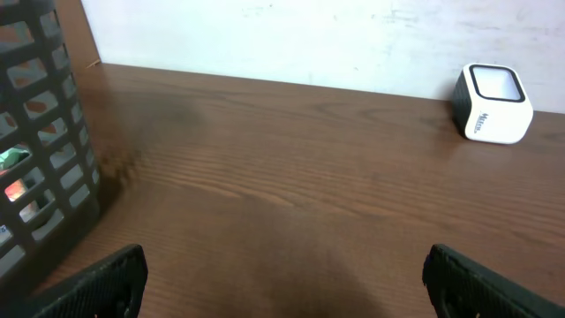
Does the scanner at (493, 102) appear closer to the camera than the basket wall at (62, 177) in this picture? -> No.
Along the viewing direction, how far away is the spot at (10, 169)? No need to be exact. -> About 19 cm.
Find the distance between the spot at (308, 157) and the camera. No need to be exact. -> About 40 cm.
How far away from the viewer does the spot at (394, 254) sit? No need to be exact. -> About 28 cm.
Let me check the distance from the scanner at (493, 102) to the basket wall at (62, 177). No need to be exact. -> About 53 cm.
The spot at (251, 54) is how far from the camera? No need to be exact. -> About 58 cm.
If I'm looking through this camera, how far away is the spot at (446, 168)? No need to be exact. -> About 39 cm.
Say the depth of the spot at (264, 109). No need to be exact. -> About 51 cm.
